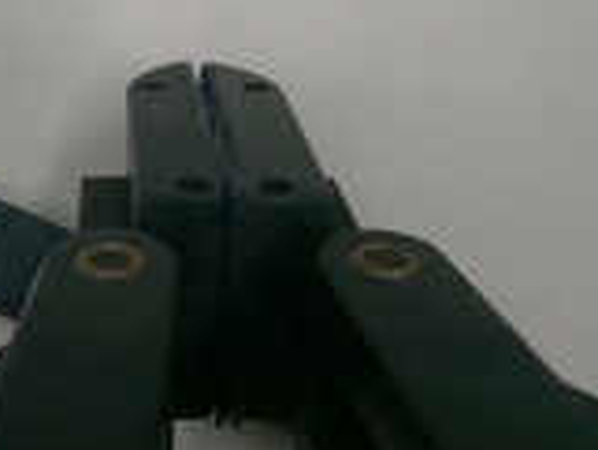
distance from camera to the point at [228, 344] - 3.3 in
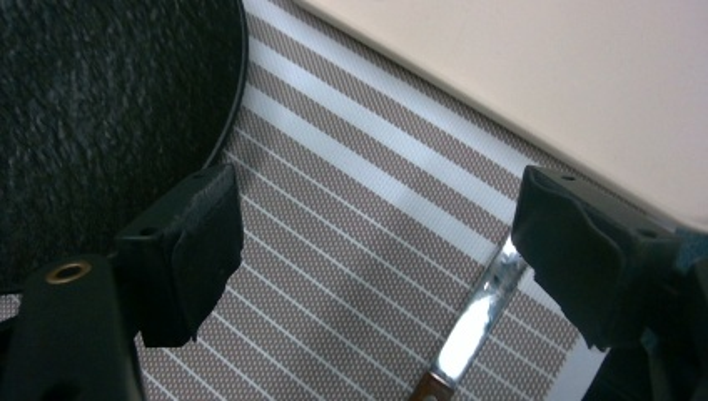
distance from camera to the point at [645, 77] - 7.0 in
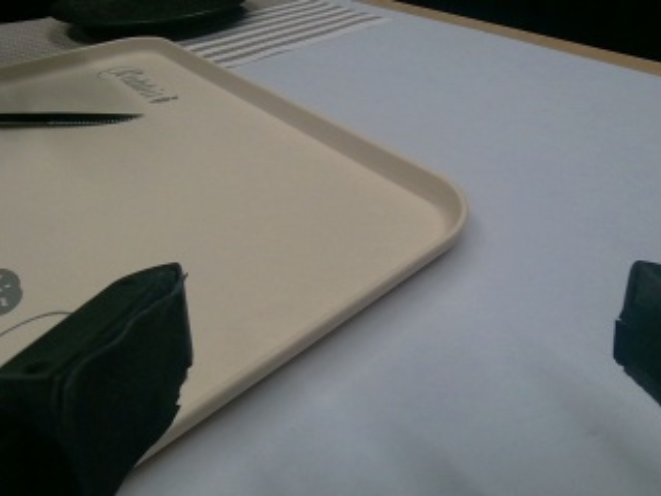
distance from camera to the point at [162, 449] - 5.4 in
